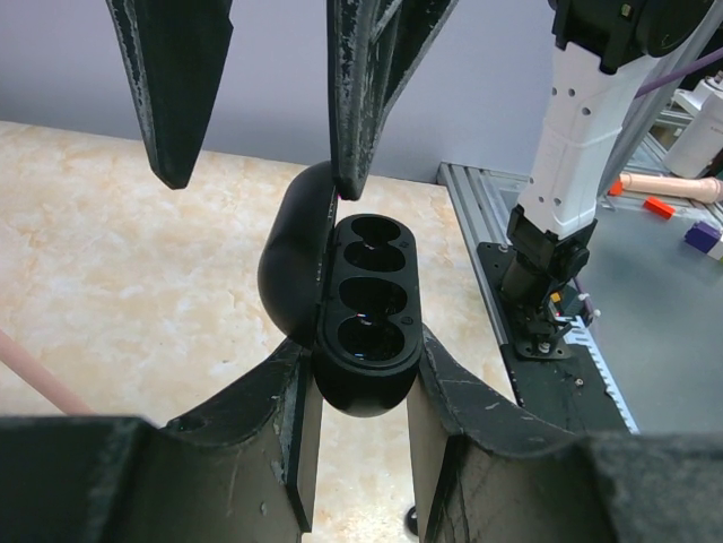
In this image, the depth of the black charging case near (369, 307) is roughly 12.1 cm.
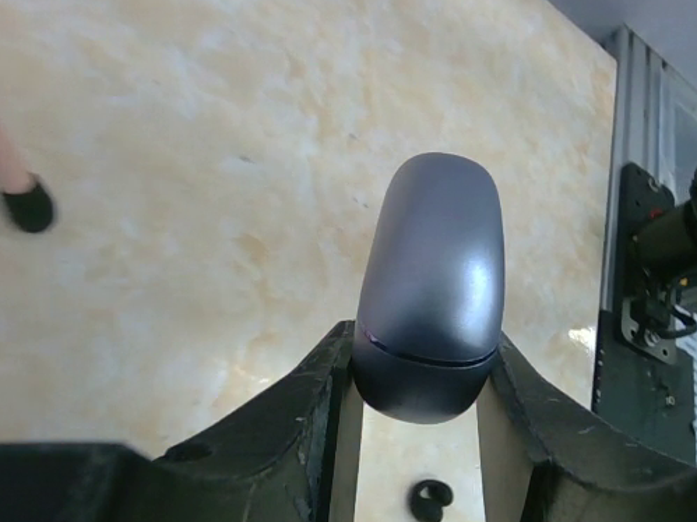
In this image, the depth of the case near (430, 278) is roughly 10.4 cm.
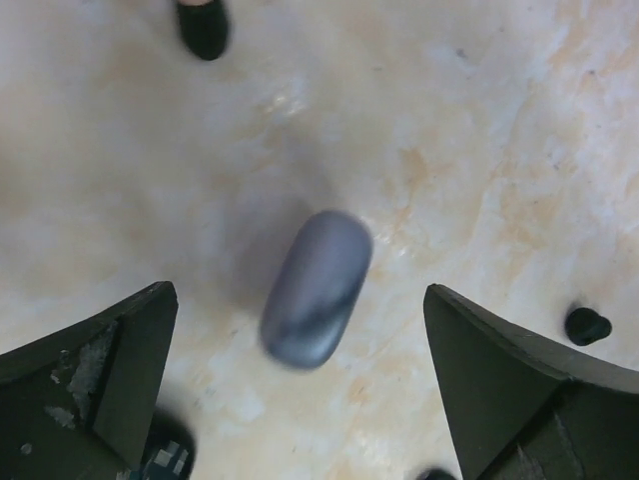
In this image, the depth of point (282, 214) is roughly 18.7 cm.
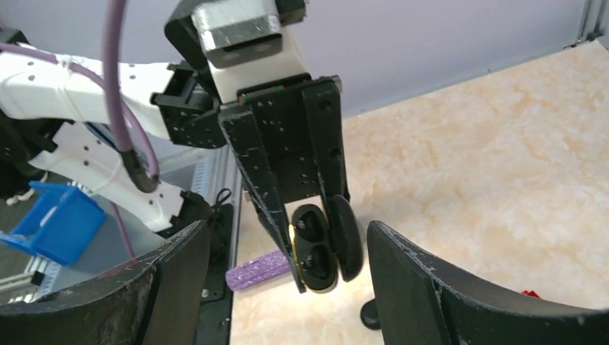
In this image, the depth of point (568, 171) is roughly 51.1 cm.
